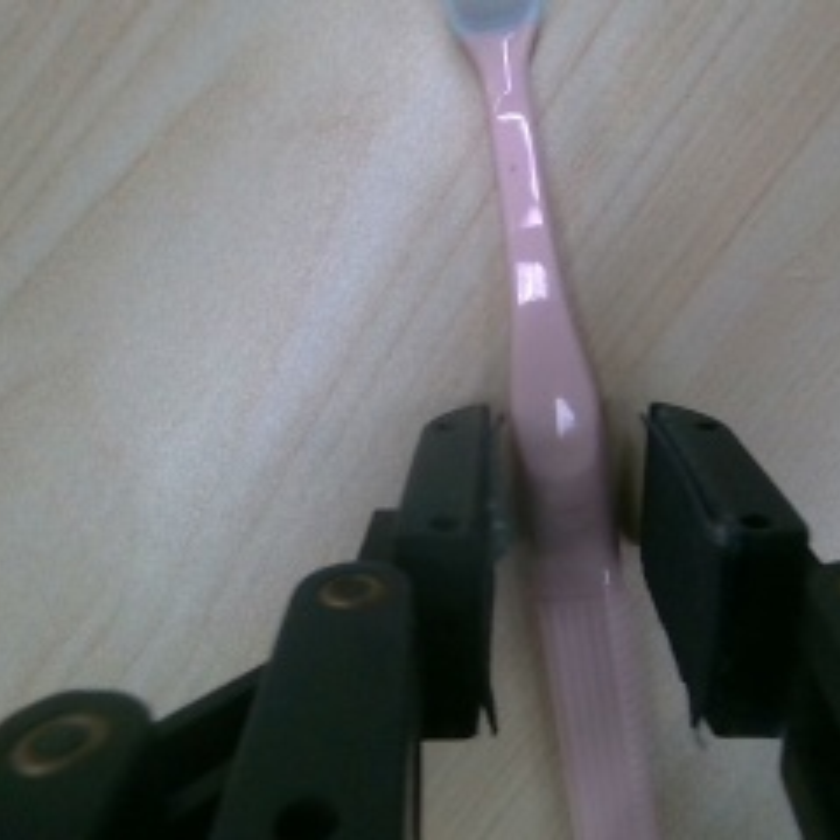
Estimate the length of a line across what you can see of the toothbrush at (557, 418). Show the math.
Physical span ≈ 1.1 cm
Opposite edges: (514, 425), (600, 412)
Span in pixels = √((600 - 514)² + (425 - 412)²) = 87 px
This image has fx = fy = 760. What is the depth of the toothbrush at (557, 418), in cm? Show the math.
Depth = focal length · physical span / span in pixels = 760 · 1.1 / 87 = 9.6 cm
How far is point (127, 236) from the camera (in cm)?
10.3
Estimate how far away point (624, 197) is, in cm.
10.6
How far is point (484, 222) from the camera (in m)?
0.10
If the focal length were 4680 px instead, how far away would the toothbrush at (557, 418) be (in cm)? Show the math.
Depth = focal length · physical span / span in pixels = 4680 · 1.1 / 87 = 59.2 cm
